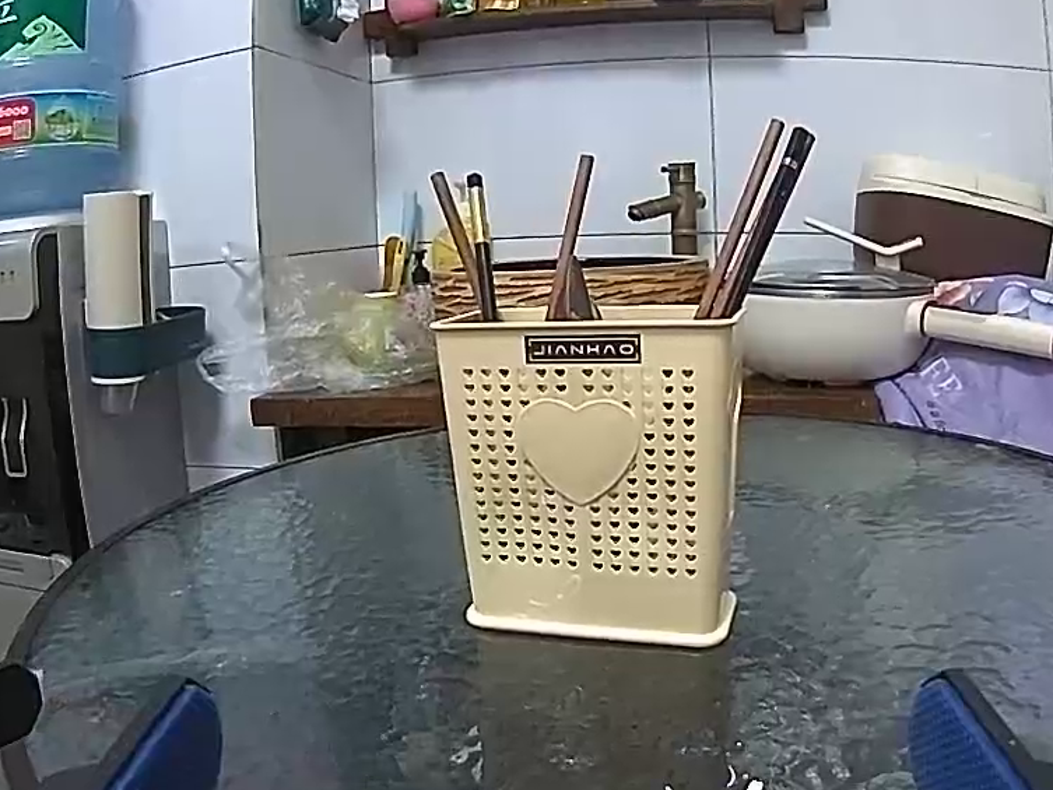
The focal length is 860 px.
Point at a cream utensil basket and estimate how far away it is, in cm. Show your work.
Pixel: (596, 438)
Opposite edges: (457, 483), (733, 474)
Apparent size = √((733 − 457)² + (483 − 474)²) = 276 px
Physical size ≈ 13.3 cm
Depth = focal length × physical size ÷ apparent size = 860 × 13.3 ÷ 276 = 41.4 cm
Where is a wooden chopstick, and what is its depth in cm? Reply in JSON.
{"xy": [774, 129], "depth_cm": 41.8}
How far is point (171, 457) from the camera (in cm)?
118.0
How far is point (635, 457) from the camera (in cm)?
38.7
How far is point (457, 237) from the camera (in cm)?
45.8
